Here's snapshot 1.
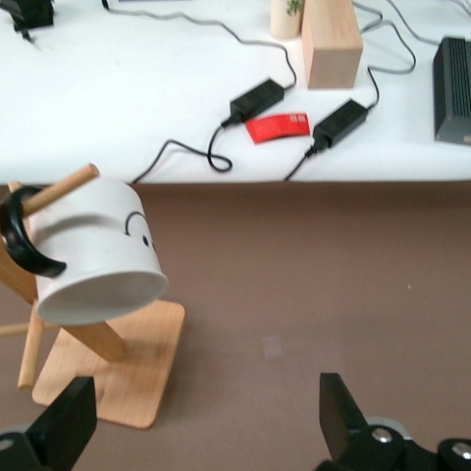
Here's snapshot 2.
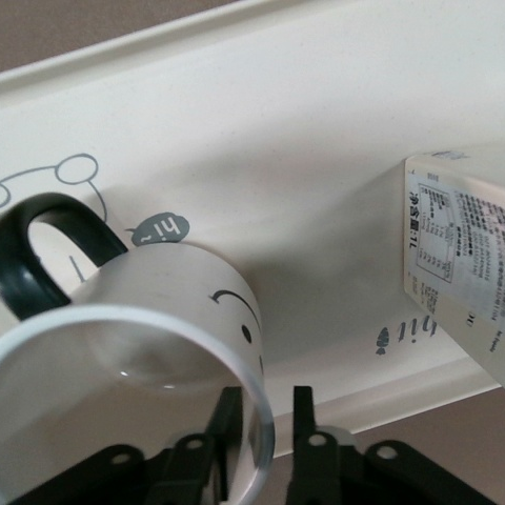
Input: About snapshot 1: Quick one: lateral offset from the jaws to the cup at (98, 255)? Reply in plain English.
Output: About 8.0 centimeters left, I think.
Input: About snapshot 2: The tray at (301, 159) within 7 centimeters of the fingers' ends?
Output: no
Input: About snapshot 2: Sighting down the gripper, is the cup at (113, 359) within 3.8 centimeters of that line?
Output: no
